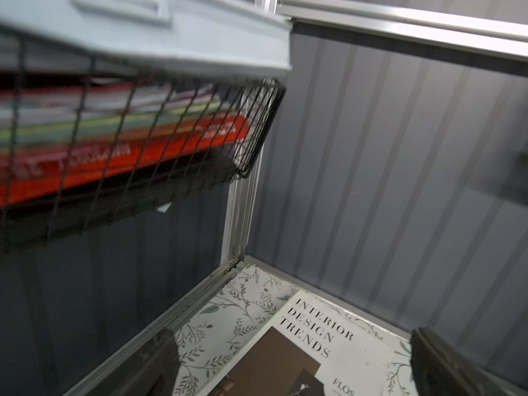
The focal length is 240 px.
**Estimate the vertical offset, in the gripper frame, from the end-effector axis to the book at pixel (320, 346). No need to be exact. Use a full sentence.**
In end-effector coordinates, the vertical delta from the gripper's pointing axis to the book at pixel (320, 346) is 23 cm down.

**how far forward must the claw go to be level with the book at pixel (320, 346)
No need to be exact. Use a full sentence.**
The approach-axis offset between the TCP and the book at pixel (320, 346) is 15 cm.

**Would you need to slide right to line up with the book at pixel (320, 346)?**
Yes

